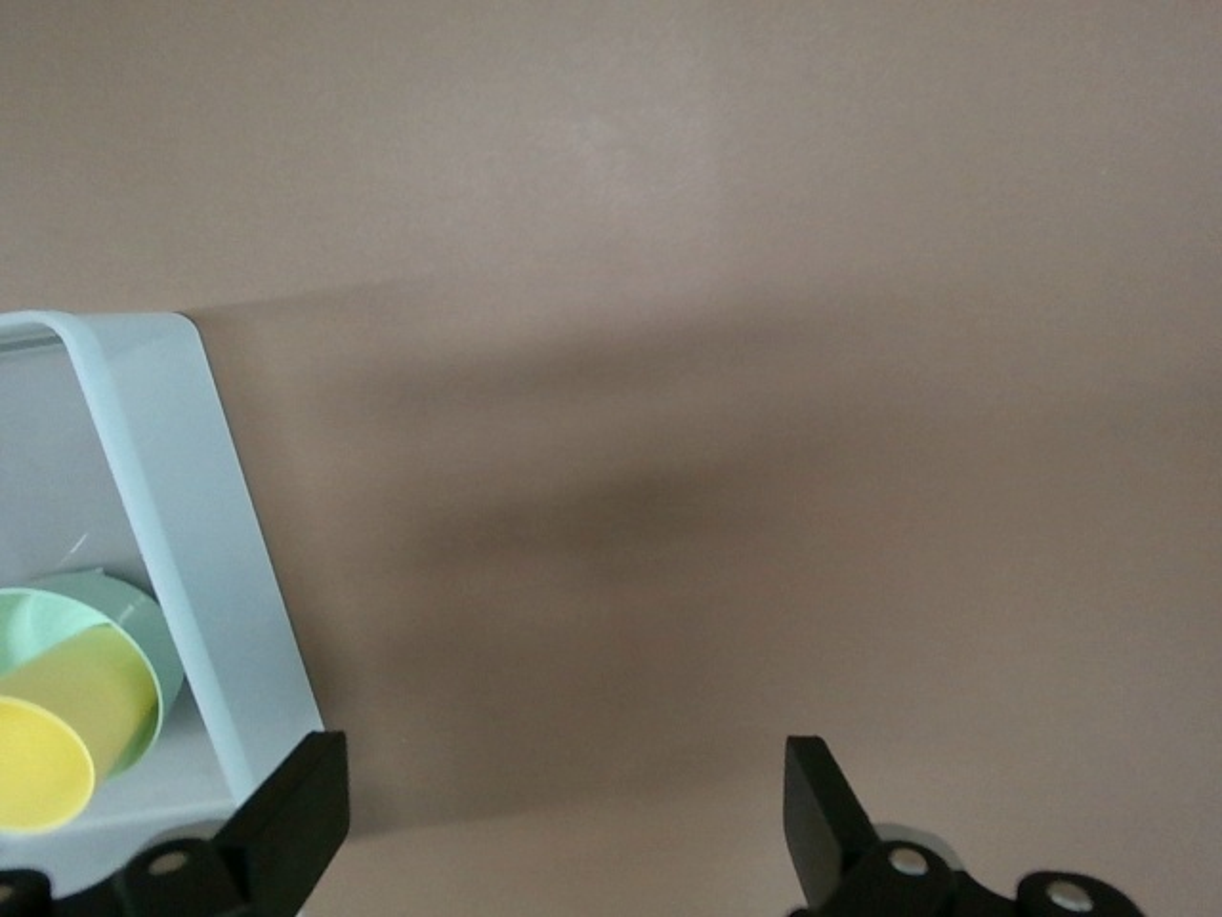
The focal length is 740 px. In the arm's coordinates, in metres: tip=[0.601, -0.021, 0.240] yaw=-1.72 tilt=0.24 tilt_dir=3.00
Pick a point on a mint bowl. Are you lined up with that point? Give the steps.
Mint bowl: at (105, 621)
Spot straight below the gripper: (595, 436)
Error right in the image ≈ -0.264 m
Error up in the image ≈ -0.087 m
Image right, in the arm's axes = (cos(yaw), sin(yaw)) = (cos(-1.72), sin(-1.72)) = (-0.149, -0.989)
Image up, in the arm's axes = (-sin(yaw), cos(yaw)) = (0.989, -0.149)
Move = error right × image right + error up × image up = -0.264 × (-0.149, -0.989) + (-0.087) × (0.989, -0.149) = (-0.047, 0.274) m
Target = tip + move = (0.601, -0.021) + (-0.047, 0.274) = (0.554, 0.253) m
Distance to move = √((-0.047)² + 0.274²) = 0.278 m
Lined up (within 0.02 m)? 0.278 ≥ 0.02, so no
